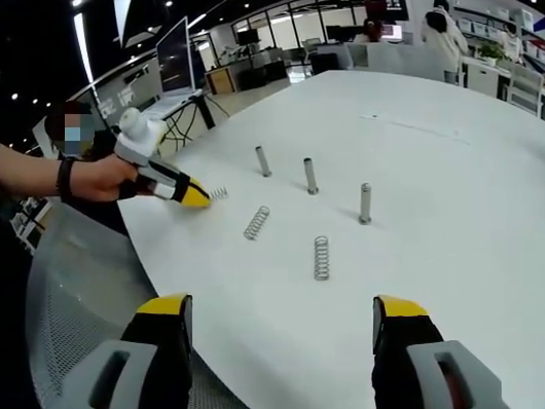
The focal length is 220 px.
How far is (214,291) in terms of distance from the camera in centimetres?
24.9

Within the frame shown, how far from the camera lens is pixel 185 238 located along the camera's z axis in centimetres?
33.3

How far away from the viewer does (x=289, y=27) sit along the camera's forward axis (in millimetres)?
4456

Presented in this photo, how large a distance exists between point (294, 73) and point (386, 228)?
5.521 meters

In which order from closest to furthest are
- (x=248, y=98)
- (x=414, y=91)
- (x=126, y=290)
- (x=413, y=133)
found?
(x=126, y=290), (x=413, y=133), (x=414, y=91), (x=248, y=98)

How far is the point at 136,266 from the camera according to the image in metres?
0.345

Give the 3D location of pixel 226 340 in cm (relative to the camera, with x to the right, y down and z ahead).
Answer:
(-5.0, 14.6, 19.8)

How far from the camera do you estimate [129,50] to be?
3.713 m

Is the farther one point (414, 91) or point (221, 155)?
point (414, 91)

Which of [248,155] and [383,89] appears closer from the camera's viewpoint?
[248,155]

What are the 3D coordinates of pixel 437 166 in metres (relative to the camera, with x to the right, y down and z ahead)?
(0.288, -0.066, 0.297)

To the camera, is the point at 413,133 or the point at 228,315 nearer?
the point at 228,315

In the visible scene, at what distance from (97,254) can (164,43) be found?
71.4 centimetres

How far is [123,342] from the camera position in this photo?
4.8 cm

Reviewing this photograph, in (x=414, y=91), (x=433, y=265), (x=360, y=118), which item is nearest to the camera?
(x=433, y=265)

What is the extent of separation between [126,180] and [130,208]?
0.245 m

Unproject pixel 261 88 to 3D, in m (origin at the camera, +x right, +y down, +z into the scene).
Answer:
(-0.248, -2.516, 4.267)

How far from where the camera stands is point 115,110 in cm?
425.9

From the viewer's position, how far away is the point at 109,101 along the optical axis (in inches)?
160.52

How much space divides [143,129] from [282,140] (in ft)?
1.040

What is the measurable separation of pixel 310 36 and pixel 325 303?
6443 millimetres

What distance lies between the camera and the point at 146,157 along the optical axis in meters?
0.277

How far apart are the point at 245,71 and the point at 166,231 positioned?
16.628ft
